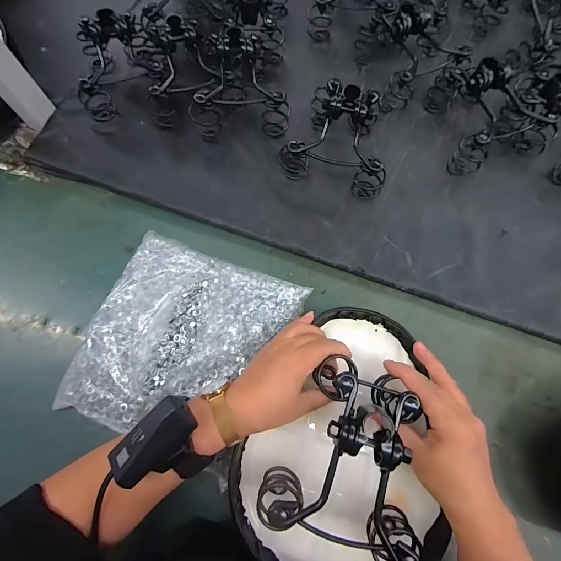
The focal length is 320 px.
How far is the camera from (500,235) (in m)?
0.471

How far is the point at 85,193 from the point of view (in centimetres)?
49.7

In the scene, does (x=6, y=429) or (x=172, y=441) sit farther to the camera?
(x=6, y=429)

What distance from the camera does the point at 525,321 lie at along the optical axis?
43.0 cm

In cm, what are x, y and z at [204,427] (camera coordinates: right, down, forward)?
(-6.9, 13.2, 28.4)

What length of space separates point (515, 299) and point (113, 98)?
2.277ft

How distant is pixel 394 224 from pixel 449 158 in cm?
15.5

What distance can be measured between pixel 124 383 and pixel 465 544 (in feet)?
1.232

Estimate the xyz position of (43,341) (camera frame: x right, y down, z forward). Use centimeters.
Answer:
(-32.2, 8.4, 42.9)

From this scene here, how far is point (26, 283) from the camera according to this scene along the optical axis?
1.487 ft

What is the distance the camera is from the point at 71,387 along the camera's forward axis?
39.4 cm

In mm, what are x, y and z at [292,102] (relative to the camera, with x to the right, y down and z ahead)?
(20, -300, 530)

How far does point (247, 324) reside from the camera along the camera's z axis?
0.400m

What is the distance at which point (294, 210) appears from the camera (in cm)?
48.2

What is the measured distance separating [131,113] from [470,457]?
645 millimetres

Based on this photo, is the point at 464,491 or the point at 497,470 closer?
the point at 464,491

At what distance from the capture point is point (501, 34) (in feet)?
1.897

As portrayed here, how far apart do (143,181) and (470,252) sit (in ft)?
1.645

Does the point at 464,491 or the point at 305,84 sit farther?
the point at 305,84

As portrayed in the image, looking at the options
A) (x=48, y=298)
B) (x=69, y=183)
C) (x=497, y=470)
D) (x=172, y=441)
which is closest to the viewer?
(x=172, y=441)

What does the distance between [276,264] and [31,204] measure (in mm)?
387

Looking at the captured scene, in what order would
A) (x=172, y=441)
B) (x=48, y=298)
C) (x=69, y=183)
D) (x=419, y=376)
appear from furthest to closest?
(x=69, y=183) → (x=48, y=298) → (x=419, y=376) → (x=172, y=441)

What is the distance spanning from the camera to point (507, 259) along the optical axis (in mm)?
460
